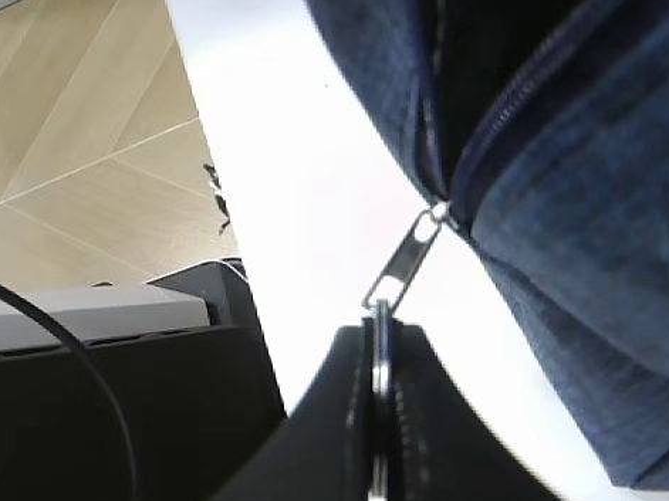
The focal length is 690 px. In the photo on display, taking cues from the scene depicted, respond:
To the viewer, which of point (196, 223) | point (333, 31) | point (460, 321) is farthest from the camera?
point (196, 223)

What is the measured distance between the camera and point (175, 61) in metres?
1.16

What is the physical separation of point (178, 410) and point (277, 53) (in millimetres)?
513

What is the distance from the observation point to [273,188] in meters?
0.24

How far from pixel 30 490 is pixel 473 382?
1.496 ft

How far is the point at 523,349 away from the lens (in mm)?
208

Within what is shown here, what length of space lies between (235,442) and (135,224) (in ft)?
1.58

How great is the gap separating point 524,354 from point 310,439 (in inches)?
5.46

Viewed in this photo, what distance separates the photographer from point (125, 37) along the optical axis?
1210 millimetres

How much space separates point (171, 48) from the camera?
46.21 inches

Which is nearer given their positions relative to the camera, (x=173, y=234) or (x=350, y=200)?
(x=350, y=200)

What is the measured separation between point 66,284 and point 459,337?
1027 millimetres

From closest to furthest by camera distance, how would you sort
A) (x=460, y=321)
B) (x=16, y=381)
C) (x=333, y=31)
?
(x=333, y=31) < (x=460, y=321) < (x=16, y=381)

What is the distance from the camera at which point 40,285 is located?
1148mm

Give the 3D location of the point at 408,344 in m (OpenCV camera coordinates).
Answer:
(0.011, 0.014, 0.107)

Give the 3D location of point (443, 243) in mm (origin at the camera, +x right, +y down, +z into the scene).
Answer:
(35, -2, 222)

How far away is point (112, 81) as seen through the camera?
3.916ft

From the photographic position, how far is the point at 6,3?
1.31 m

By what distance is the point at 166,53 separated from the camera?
117.4 cm

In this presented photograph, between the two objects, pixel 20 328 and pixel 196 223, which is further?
pixel 196 223

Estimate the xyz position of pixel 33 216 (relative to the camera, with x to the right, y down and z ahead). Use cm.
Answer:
(-48.9, -5.7, 118.3)

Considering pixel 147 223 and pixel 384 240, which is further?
pixel 147 223

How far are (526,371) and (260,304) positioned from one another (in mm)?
89
